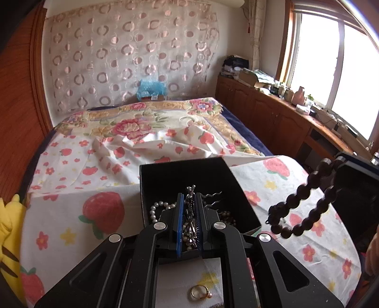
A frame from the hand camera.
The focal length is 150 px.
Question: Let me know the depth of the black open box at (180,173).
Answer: Looks like 0.213 meters.

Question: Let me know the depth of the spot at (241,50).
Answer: Looks like 1.613 meters.

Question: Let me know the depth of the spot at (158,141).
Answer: Looks like 0.706 meters.

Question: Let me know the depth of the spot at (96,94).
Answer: Looks like 1.413 meters.

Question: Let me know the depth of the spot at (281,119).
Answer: Looks like 1.134 meters.

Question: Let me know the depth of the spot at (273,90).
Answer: Looks like 1.362 meters.

